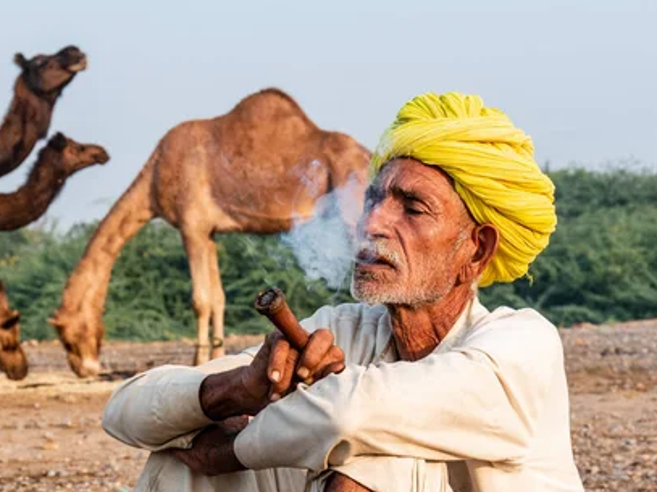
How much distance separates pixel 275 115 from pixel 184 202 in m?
1.13

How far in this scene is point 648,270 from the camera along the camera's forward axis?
23.3m

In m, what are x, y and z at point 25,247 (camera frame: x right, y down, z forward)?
(-5.37, 0.03, 26.85)

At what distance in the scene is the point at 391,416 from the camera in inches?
109

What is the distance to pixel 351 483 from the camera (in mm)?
2779

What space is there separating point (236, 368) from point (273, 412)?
262mm

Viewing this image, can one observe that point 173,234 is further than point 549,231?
Yes

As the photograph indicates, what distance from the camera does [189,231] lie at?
43.8 ft

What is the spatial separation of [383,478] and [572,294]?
2090 centimetres

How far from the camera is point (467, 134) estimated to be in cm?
313

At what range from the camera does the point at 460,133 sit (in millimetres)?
3124

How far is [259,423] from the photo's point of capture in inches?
114

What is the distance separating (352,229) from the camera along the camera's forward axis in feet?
11.4

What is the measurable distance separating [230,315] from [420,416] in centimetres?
1897

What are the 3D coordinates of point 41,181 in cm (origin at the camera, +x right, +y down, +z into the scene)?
(-267, -60, 1410)

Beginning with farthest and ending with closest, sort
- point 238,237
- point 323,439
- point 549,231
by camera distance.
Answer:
point 238,237, point 549,231, point 323,439

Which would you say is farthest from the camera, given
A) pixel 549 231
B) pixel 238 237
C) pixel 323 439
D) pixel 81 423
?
pixel 238 237

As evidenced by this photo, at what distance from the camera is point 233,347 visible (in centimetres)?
1681

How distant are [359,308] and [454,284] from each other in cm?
25

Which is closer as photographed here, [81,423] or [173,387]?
[173,387]

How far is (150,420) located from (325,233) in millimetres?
663

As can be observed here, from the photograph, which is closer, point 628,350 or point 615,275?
point 628,350

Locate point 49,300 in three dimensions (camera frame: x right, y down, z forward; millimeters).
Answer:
(-4034, 793, 21920)
